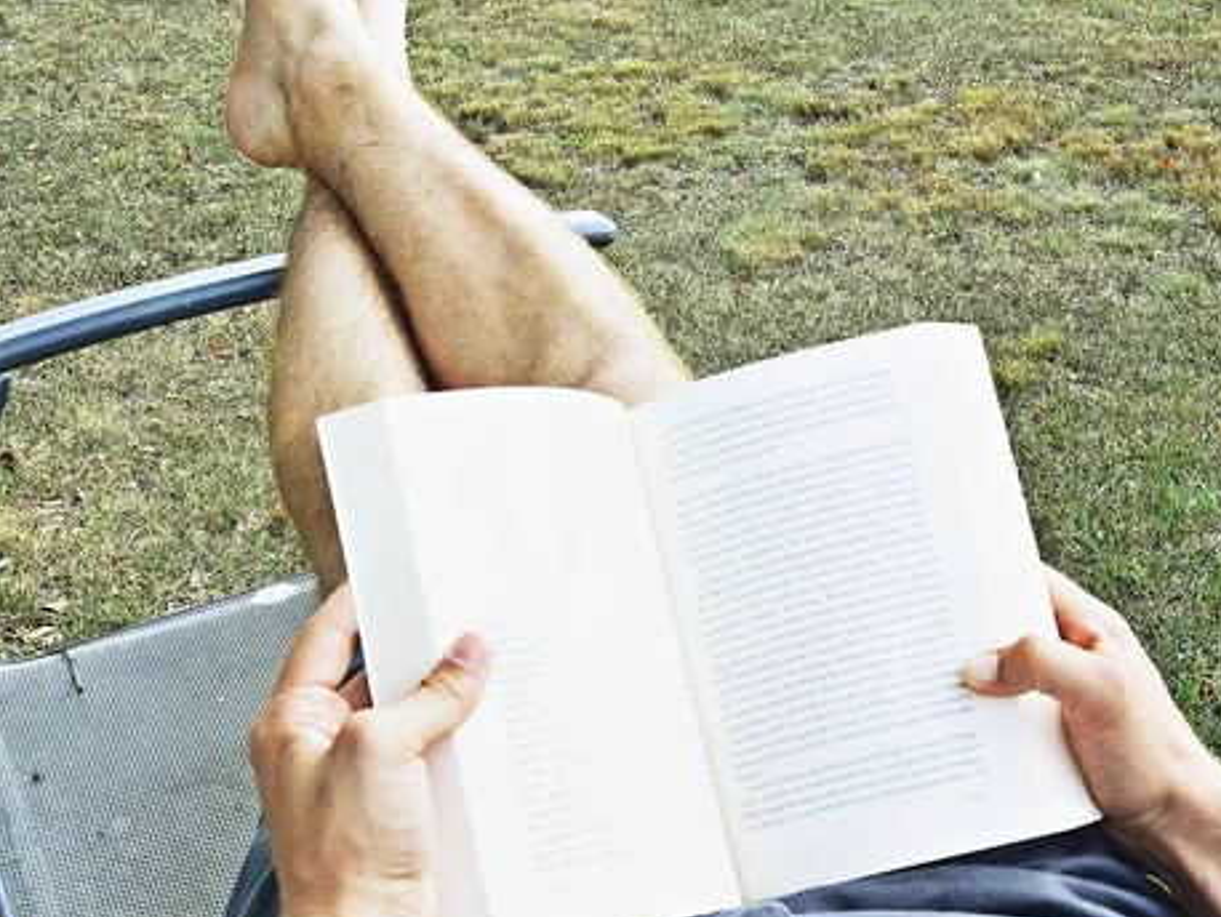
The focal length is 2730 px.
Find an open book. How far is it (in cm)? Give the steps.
Pixel: (705, 630)
Opposite edges: (369, 657), (1046, 609)
Apparent size = √((1046 - 369)² + (657 - 609)²) = 679 px
Physical size ≈ 26.8 cm
Depth = focal length × physical size / apparent size = 2730 × 26.8 / 679 = 107.8 cm
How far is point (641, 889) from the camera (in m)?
1.039
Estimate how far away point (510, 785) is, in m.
1.031
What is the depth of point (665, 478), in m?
1.113
